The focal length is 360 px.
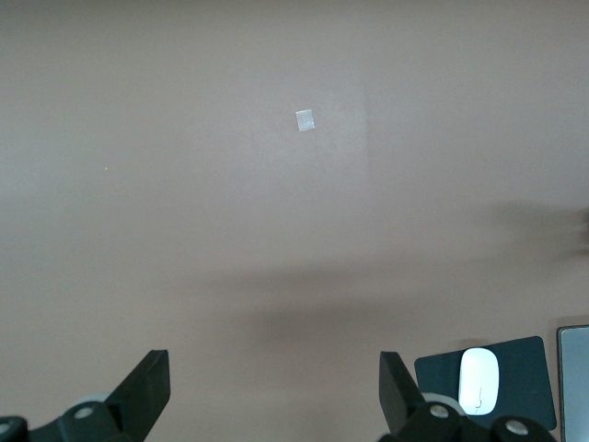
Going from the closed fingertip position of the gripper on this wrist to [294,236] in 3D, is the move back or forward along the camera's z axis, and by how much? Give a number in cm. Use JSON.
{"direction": "forward", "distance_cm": 39.8}

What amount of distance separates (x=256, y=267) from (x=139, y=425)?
0.449m

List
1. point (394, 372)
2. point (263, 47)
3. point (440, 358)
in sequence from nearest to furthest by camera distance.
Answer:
point (394, 372), point (263, 47), point (440, 358)

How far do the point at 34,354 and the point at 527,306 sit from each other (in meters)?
0.824

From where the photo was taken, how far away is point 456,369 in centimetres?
56.5

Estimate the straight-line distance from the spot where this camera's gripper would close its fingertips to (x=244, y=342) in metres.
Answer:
0.451

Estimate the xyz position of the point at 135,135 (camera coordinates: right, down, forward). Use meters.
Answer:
(-0.252, -0.139, 0.554)

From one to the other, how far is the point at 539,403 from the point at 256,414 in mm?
463

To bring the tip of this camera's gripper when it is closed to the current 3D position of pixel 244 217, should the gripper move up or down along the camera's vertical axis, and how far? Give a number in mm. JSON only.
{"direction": "up", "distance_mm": 74}

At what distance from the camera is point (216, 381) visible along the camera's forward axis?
0.598 m

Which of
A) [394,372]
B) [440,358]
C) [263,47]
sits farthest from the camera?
[440,358]

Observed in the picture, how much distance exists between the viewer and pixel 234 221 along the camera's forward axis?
0.564 metres

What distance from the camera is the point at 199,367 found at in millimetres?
597

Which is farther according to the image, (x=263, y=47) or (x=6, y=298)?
(x=6, y=298)

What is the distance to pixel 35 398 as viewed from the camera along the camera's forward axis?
2.026ft

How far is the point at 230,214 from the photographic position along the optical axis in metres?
0.562

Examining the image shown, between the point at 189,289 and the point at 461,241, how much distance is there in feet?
1.442

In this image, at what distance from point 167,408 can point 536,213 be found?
0.680 meters

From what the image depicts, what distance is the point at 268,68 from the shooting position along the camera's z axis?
53.1 centimetres

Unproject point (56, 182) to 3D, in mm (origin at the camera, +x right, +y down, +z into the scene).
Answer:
(-388, -68, 569)

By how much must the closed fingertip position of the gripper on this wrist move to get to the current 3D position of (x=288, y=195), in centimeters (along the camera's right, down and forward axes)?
(-0.3, -10.8, 39.0)

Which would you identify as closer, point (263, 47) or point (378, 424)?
point (263, 47)

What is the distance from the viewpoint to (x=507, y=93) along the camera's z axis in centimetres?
52.0

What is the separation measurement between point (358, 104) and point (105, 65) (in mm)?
391

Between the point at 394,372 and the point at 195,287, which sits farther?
the point at 195,287

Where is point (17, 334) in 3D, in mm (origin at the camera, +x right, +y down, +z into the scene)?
(-481, 188, 606)

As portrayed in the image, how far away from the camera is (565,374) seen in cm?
55.6
